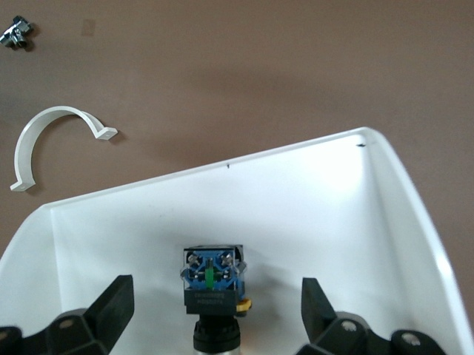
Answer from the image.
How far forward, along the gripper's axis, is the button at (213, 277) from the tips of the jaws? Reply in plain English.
The axial distance from the jaws to the button at (213, 277) is 1.2 cm.
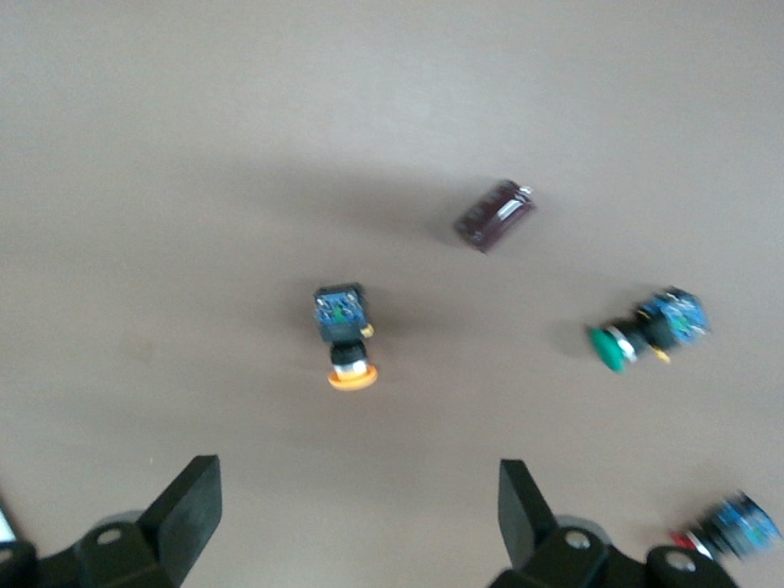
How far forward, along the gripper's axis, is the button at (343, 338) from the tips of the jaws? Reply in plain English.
The axial distance from the jaws to the button at (343, 338) is 20.6 cm.
